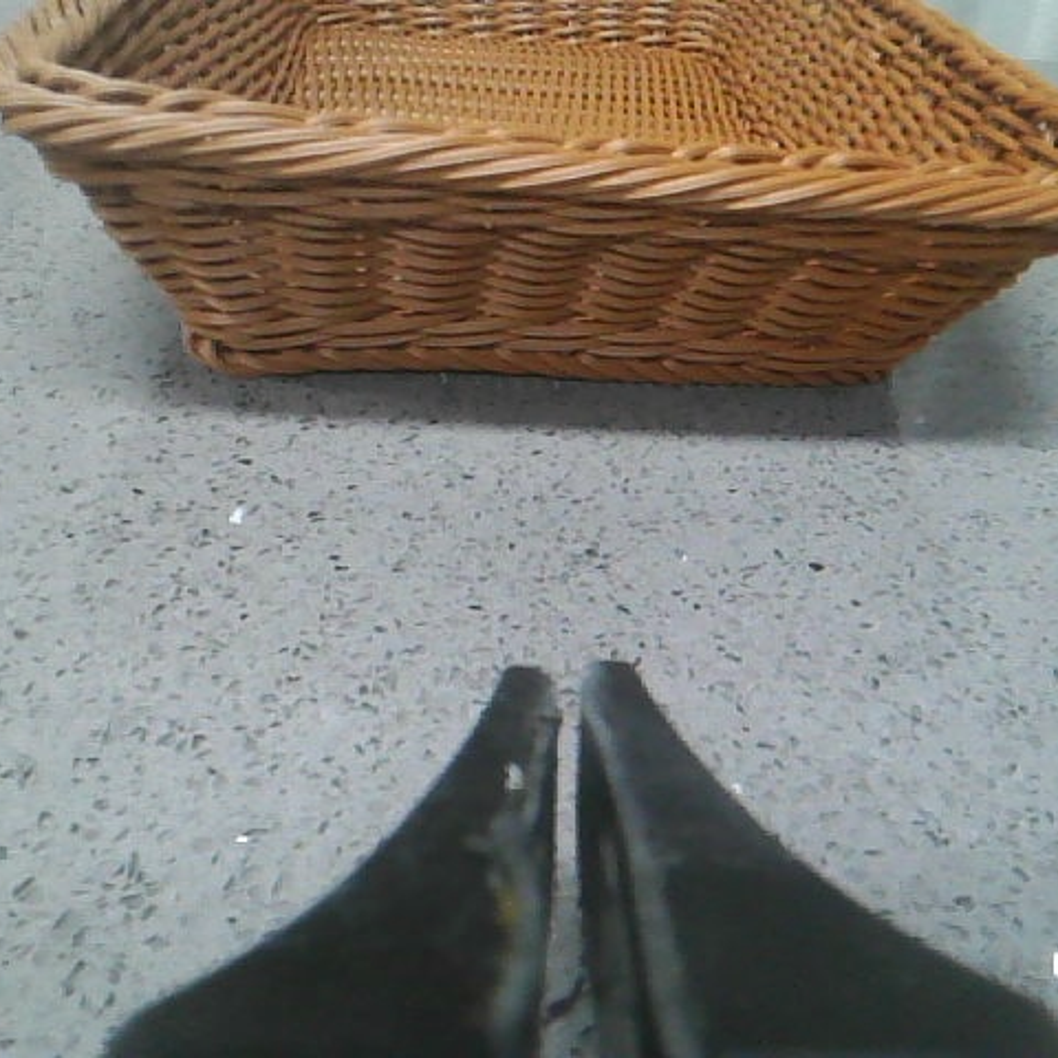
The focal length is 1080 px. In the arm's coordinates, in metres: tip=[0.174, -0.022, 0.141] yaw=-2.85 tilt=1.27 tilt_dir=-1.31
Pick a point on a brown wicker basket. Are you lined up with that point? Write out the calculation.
Brown wicker basket: at (565, 245)
Where the gripper would land if it went straight down: (518, 980)
Error right in the picture ≈ 0.000 m
Error up in the picture ≈ 0.127 m
Picture right, in the arm's axes = (cos(yaw), sin(yaw)) = (cos(-2.85), sin(-2.85)) = (-0.958, -0.287)
Picture up, in the arm's axes = (-sin(yaw), cos(yaw)) = (0.287, -0.958)
Move = error right × picture right + error up × picture up = 0.000 × (-0.958, -0.287) + 0.127 × (0.287, -0.958) = (0.036, -0.122) m
New position = tip + move = (0.174, -0.022) + (0.036, -0.122) = (0.210, -0.144) m
Length of the move = √(0.036² + (-0.122)²) = 0.127 m
Lined up (within 0.02 m)? 0.127 ≥ 0.02, so no
